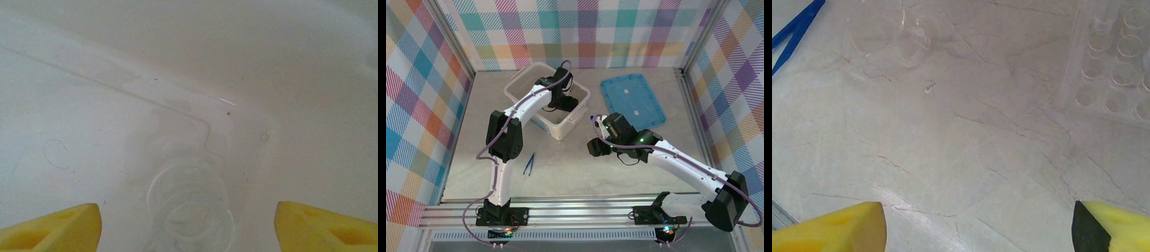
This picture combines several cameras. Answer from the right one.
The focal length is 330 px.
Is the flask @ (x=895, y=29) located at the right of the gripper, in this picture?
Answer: nope
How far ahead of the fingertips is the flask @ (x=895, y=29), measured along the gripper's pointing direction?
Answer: Roughly 9.0 inches ahead of the tips.
